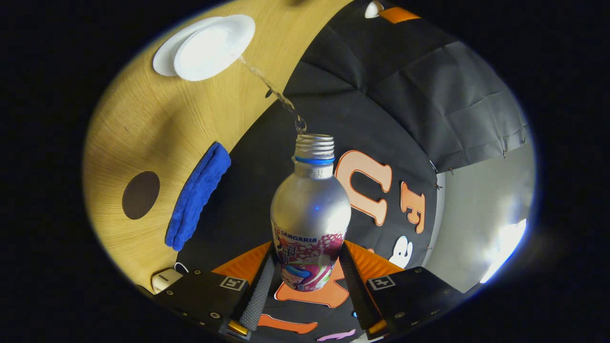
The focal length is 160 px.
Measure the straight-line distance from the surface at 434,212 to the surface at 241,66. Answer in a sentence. The 3D distance between the surface at 434,212 and the surface at 241,66 comes to 137.5 centimeters.
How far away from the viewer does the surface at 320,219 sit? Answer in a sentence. Relative to the camera, the surface at 320,219 sits at a depth of 8.8 centimeters.
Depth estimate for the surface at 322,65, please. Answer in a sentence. Along the camera's viewing axis, the surface at 322,65 is 52.7 centimeters out.
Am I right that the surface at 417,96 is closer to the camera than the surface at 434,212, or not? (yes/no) yes
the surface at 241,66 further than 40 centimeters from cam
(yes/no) no
